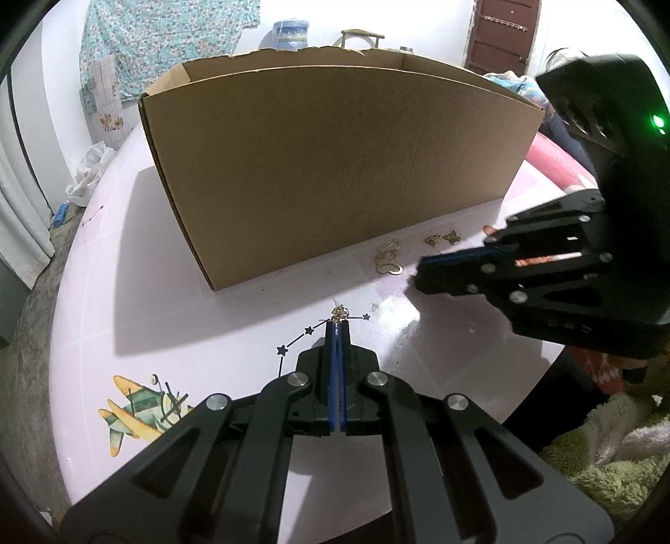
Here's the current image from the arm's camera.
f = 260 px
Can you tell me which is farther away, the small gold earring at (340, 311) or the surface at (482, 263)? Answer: The small gold earring at (340, 311).
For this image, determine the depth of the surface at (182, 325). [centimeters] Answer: 12.3 cm.
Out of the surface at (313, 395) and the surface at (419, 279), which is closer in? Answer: The surface at (313, 395).
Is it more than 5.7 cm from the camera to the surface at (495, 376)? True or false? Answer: True.
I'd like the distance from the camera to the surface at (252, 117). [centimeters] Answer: 7.7 cm.
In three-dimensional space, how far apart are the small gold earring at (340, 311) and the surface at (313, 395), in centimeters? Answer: 6.6 cm.
